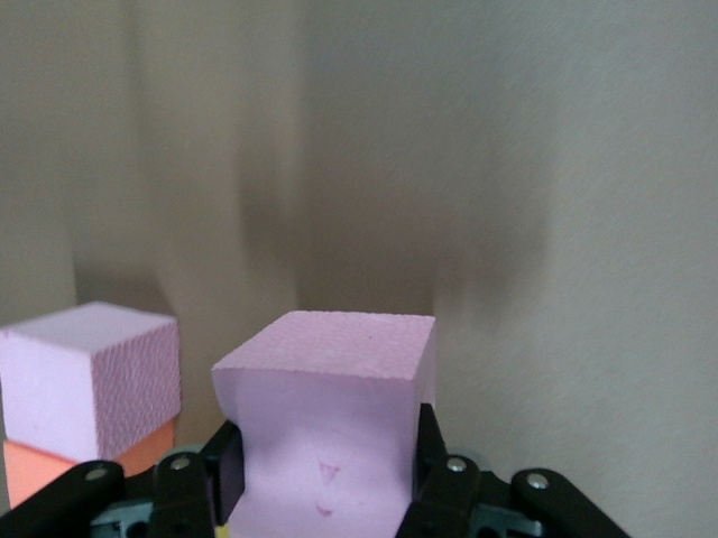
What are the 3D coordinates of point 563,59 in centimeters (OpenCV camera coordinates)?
(8.0, -8.6, 17.2)

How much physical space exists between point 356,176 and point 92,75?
0.539ft

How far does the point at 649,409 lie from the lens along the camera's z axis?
0.185 metres

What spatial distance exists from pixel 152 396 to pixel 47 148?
161 mm

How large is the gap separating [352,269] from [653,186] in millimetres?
132

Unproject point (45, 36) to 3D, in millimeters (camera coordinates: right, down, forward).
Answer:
(-179, -134, 244)

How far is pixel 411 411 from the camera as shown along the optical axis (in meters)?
0.115

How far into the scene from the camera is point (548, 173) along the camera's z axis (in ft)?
0.595

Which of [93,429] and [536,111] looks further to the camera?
[93,429]

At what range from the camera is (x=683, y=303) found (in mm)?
175

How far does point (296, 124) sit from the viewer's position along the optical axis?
0.210 metres

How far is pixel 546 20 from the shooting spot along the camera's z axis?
0.563 feet

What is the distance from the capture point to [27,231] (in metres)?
0.275

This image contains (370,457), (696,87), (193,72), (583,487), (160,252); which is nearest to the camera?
(370,457)

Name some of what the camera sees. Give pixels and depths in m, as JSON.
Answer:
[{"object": "pink block", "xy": [325, 415], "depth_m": 0.120}]

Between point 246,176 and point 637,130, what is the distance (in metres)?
0.176

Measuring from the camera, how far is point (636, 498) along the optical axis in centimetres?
19.3

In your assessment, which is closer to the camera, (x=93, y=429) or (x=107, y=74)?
(x=93, y=429)
